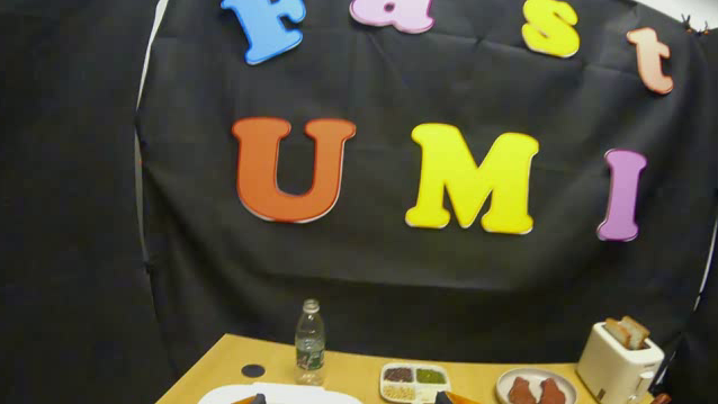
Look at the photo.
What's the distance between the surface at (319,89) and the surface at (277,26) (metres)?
0.262 m
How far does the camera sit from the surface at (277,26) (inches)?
34.9 in
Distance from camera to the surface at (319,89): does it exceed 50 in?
No
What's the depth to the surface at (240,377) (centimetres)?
63.7 cm
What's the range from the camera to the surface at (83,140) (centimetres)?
67.9 cm
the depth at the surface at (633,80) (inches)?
29.4 in
